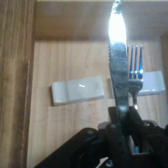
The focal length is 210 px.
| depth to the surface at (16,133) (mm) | 192 |
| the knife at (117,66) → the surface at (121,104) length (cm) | 3.0 |
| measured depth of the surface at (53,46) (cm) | 33.6 |
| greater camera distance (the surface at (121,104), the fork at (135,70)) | fork at (135,70) |
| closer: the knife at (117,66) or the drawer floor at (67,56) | knife |
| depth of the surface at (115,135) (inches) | 4.8 |
